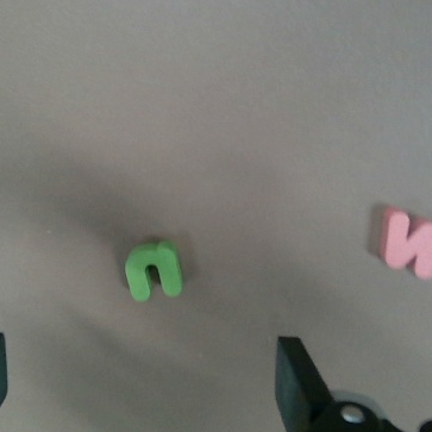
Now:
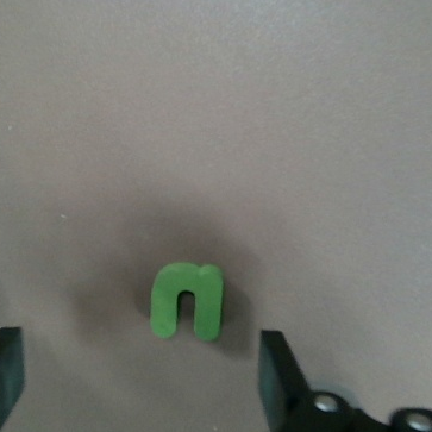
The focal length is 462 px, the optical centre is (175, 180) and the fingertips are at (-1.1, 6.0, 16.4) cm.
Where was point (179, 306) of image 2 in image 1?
[148, 276]
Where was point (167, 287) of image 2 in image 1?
[135, 265]
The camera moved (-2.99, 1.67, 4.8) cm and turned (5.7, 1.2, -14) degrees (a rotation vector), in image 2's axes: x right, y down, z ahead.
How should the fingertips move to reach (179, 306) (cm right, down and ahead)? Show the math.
Match in image 1: (148, 276)
Lens distortion: small
With the camera's turn undone = (148, 276) rotated by (-5.7, -1.2, 14) degrees = (109, 314)
Shift in x = 109 − 179 = -70 px
Pixels from centre = 109 − 175 = -66 px
Depth = (focal length × move right − pixels from centre × move ahead) ÷ shift = (462 × (-2.99) − (-66) × 4.8) ÷ (-70) = (-1381.38 − (-316.8)) ÷ (-70) = -1064.58 ÷ (-70) = 15.2 cm
Right of the camera = (x − centre x) × depth ÷ focal length = (179 − 175) × 15.2 ÷ 462 = 0.1 cm
Down from the camera = (y − centre y) × depth ÷ focal length = (306 − 180) × 15.2 ÷ 462 = 4.1 cm
From the fingertips = (right, down, depth) − fingertips = (0.1, 4.1, 15.2) − (-1.1, 6.0, 16.4) = (1.2, -1.9, -1.2) cm
Between the fingers? no
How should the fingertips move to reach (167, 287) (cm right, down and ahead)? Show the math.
Match in image 1: (135, 265)
Lens distortion: small
With the camera's turn undone = (135, 265) rotated by (-5.7, -1.2, 14) degrees = (99, 300)
Shift in x = 99 − 167 = -68 px
Pixels from centre = 99 − 175 = -76 px
Depth = (focal length × move right − pixels from centre × move ahead) ÷ shift = (462 × (-2.99) − (-76) × 4.8) ÷ (-68) = (-1381.38 − (-364.8)) ÷ (-68) = -1016.58 ÷ (-68) = 14.9 cm
Right of the camera = (x − centre x) × depth ÷ focal length = (167 − 175) × 14.9 ÷ 462 = -0.3 cm
Down from the camera = (y − centre y) × depth ÷ focal length = (287 − 180) × 14.9 ÷ 462 = 3.5 cm
From the fingertips = (right, down, depth) − fingertips = (-0.3, 3.5, 14.9) − (-1.1, 6.0, 16.4) = (0.8, -2.5, -1.5) cm
Between the fingers? no
